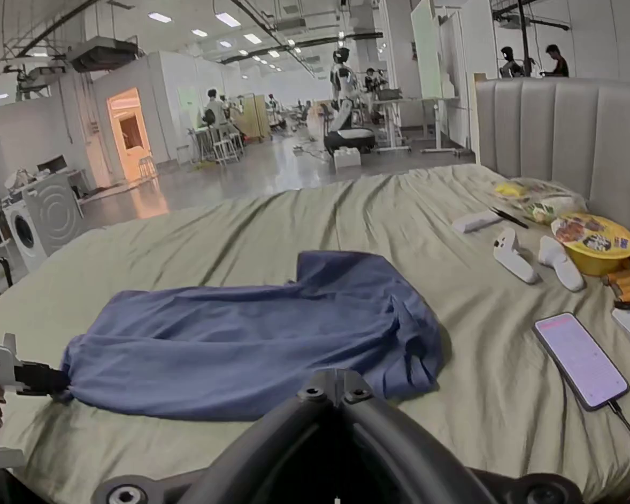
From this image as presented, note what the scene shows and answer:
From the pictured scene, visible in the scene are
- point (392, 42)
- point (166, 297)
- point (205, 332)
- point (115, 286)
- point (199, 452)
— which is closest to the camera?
point (199, 452)

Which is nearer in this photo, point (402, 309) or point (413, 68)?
point (402, 309)

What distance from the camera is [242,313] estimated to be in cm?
51.0

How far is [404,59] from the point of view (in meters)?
4.821

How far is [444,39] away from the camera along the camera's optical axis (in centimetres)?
316.2

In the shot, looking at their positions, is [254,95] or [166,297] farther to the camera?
[254,95]

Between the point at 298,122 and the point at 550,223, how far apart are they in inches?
280.89

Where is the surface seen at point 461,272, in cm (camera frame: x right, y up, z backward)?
(26.4, -3.9, -50.6)

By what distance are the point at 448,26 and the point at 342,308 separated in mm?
4080

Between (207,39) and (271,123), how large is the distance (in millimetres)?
2900

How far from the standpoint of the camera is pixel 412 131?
5094 millimetres

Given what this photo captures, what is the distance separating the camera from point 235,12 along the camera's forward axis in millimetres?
5780

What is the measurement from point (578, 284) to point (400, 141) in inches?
165.20

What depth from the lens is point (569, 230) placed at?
0.446m

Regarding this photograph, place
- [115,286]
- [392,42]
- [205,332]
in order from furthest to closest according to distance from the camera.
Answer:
1. [392,42]
2. [115,286]
3. [205,332]

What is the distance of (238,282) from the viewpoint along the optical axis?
60.9cm

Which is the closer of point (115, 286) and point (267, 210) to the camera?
point (115, 286)

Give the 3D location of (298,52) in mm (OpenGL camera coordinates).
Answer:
(-468, 4856, -6388)

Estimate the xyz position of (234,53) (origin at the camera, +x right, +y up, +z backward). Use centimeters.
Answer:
(-211.0, 496.3, -645.1)

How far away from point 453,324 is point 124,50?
26.749 feet

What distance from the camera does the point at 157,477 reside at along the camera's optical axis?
255mm

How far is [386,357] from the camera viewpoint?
36.6 centimetres

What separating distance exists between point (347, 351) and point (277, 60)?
7.842 m
